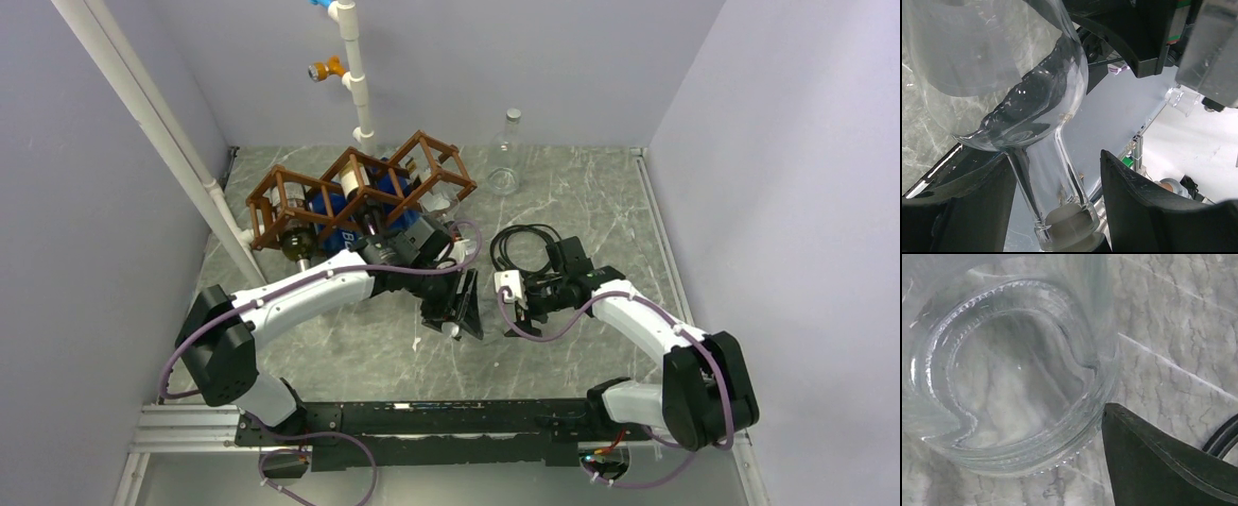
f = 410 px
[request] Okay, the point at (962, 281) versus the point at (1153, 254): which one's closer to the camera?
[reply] point at (962, 281)
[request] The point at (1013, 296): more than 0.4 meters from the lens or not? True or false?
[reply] False
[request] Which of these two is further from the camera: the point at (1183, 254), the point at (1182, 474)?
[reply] point at (1183, 254)
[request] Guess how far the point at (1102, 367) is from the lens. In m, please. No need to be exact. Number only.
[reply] 0.22
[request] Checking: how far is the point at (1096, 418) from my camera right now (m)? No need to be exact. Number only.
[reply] 0.22
